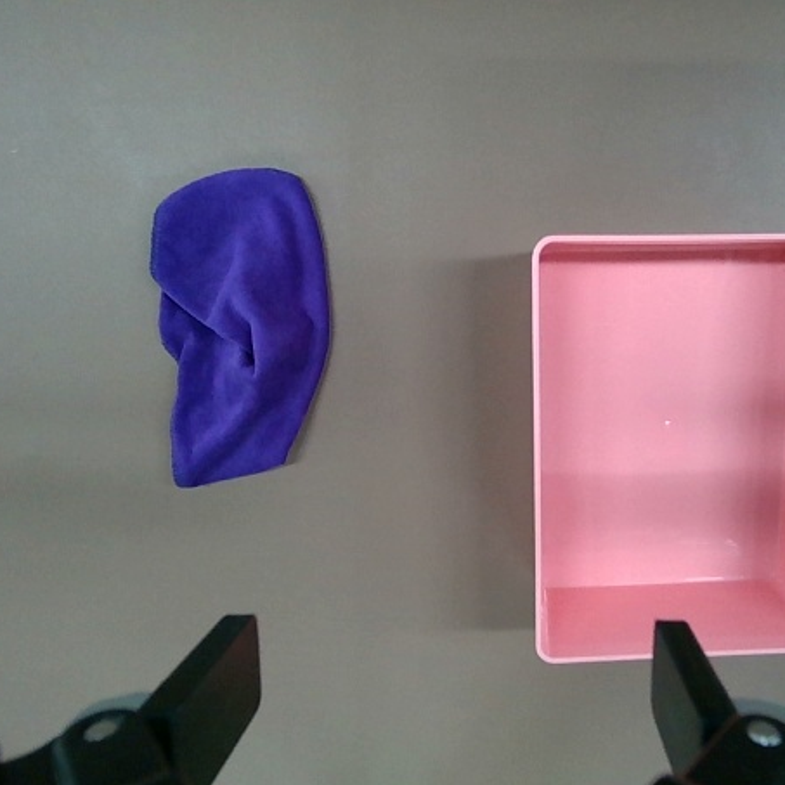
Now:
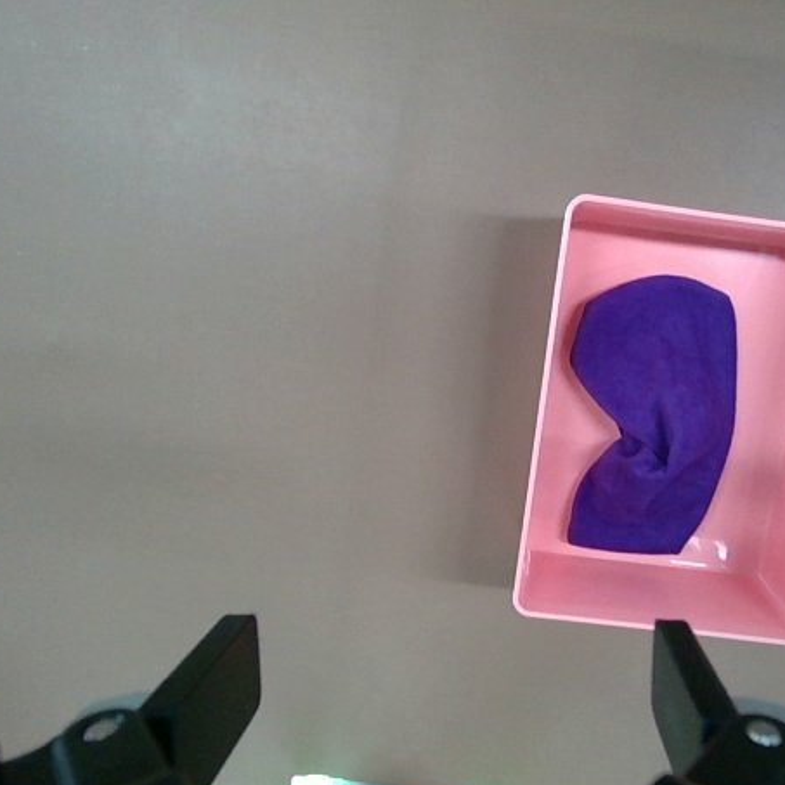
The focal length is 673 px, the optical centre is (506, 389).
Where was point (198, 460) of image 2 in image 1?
[196, 548]
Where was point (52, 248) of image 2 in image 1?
[13, 358]
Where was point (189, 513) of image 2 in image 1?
[195, 602]
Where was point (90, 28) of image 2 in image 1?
[18, 130]
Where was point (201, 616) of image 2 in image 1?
hidden
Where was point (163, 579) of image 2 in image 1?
hidden
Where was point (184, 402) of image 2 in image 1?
[173, 493]
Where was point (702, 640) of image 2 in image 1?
[731, 650]
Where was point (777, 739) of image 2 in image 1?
on the gripper
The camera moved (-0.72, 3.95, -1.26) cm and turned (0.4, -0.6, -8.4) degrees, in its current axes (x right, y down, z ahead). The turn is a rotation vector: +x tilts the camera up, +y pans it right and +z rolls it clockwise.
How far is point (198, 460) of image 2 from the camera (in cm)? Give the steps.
Same point in image 1: (196, 548)
Lens distortion: small
With the camera's turn undone = (196, 548) rotated by (-0.4, 0.6, 8.4) degrees = (184, 506)
Disparity in y = 506 - 460 = 46 px
Pixels from centre = 506 - 389 = 117 px
Depth = (focal length * move down - pixels from centre * move ahead) / disparity = (673 * 3.95 - 117 * (-1.26)) / 46 = (2658.35 - (-147.42)) / 46 = 2805.77 / 46 = 61.0 cm
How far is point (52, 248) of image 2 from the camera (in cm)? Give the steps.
Same point in image 1: (13, 358)
Lens distortion: small
With the camera's turn undone = (13, 358) rotated by (-0.4, 0.6, 8.4) degrees = (33, 292)
Disparity in y = 292 - 248 = 44 px
Pixels from centre = 292 - 389 = -97 px
Depth = (focal length * move down - pixels from centre * move ahead) / disparity = (673 * 3.95 - (-97) * (-1.26)) / 44 = (2658.35 - 122.22) / 44 = 2536.13 / 44 = 57.6 cm
